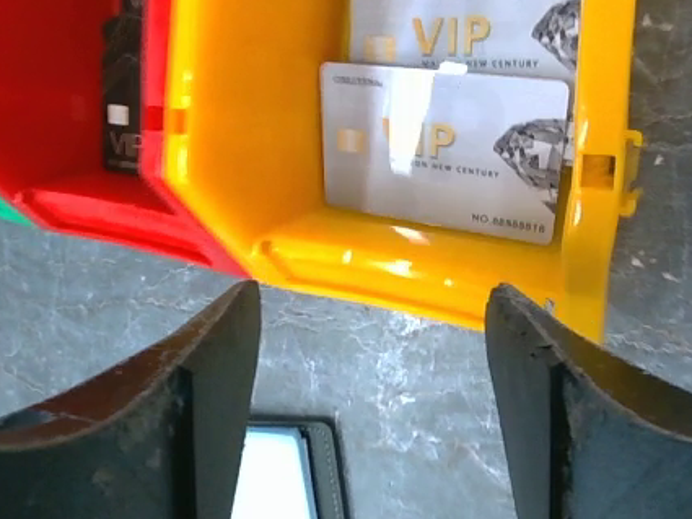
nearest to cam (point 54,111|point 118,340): Point 54,111.
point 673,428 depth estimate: 6.7 cm.
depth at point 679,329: 19.5 cm.
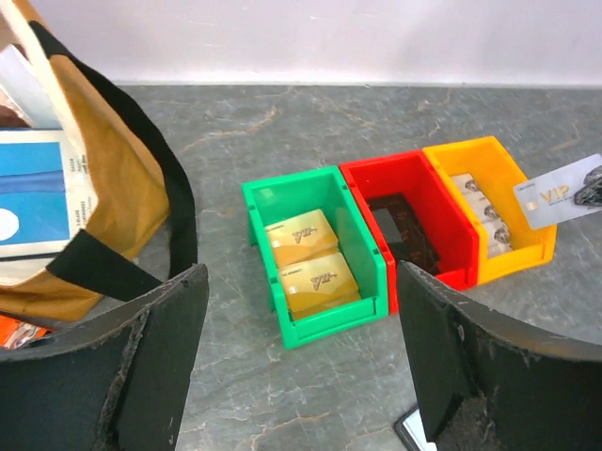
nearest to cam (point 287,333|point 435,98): Point 287,333.
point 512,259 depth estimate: 44.6 cm.
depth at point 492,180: 52.2 cm.
